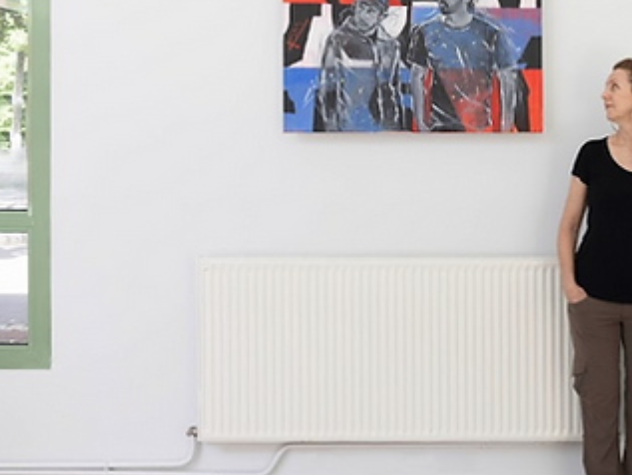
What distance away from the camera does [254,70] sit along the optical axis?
3.51 m

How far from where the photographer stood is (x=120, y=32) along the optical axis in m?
3.56

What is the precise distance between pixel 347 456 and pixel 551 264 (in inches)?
39.3

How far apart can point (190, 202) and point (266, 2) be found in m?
0.76

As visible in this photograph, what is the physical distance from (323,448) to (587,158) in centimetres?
139

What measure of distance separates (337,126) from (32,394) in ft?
4.79

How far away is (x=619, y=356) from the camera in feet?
10.1

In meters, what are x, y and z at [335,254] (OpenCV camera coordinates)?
(0.07, 0.06, 3.52)

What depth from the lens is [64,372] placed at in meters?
3.68

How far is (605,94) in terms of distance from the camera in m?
3.05

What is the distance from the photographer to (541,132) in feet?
11.1

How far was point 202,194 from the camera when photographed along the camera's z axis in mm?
3565

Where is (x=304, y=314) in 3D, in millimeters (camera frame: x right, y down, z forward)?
(-37, 265, 3454)

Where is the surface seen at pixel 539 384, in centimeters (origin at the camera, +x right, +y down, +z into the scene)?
(77, 51, 336)

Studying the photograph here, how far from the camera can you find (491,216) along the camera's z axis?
3439mm

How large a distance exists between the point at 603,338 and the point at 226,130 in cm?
150

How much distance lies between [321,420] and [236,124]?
1.08 meters

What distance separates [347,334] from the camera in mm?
3440
